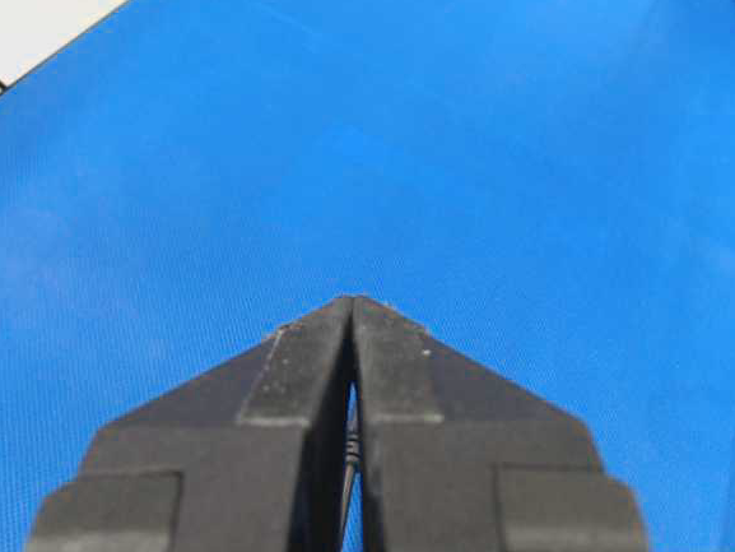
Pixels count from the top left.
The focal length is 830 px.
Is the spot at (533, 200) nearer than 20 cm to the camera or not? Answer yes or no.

No

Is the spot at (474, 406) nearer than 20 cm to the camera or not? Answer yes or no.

Yes

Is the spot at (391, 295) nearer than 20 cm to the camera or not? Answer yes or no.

No

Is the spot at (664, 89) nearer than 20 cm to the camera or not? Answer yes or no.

No

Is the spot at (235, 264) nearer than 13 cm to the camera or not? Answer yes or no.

No

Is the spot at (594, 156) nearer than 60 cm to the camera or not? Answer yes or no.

Yes

